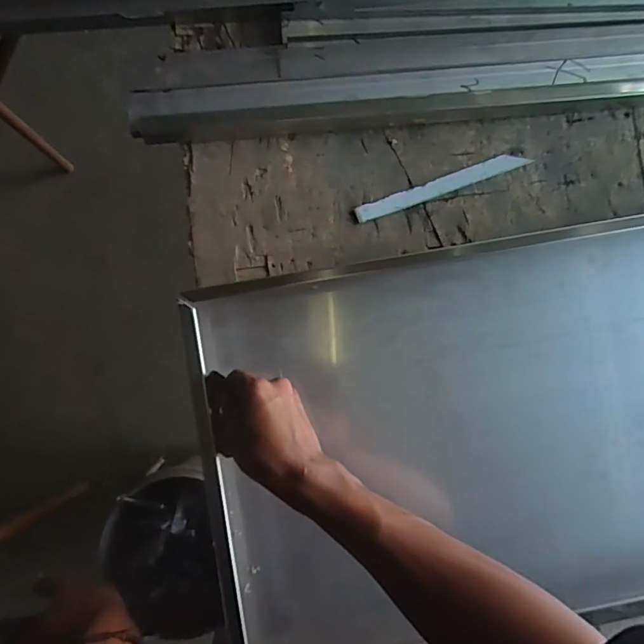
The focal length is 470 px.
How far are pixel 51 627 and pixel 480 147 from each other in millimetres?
705

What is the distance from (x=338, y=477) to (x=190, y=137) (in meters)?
0.41

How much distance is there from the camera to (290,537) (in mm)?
506

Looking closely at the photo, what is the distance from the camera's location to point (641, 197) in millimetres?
554

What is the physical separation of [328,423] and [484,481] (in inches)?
7.09

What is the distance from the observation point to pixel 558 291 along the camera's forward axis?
1.743 ft

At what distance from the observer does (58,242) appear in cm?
141.8

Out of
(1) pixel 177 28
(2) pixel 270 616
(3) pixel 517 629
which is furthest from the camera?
(1) pixel 177 28

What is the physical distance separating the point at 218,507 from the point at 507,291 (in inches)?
15.27

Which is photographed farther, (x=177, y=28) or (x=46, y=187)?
(x=46, y=187)

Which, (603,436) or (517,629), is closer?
(517,629)

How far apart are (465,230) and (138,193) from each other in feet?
3.85

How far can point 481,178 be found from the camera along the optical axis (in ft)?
1.81

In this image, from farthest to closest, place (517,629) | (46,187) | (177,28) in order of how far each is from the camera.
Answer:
(46,187), (177,28), (517,629)

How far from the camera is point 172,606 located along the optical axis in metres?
0.86

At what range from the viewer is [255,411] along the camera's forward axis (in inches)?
15.58

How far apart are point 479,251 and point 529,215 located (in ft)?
0.29

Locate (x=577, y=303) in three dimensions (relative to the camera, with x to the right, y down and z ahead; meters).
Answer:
(0.290, -0.021, 0.528)

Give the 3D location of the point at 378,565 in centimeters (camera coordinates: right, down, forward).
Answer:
(4.2, 17.9, 34.2)

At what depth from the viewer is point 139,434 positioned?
137.9 centimetres

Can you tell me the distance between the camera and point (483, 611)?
0.30 meters

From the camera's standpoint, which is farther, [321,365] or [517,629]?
[321,365]

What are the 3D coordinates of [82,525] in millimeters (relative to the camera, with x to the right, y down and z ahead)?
(-645, 547, 1251)
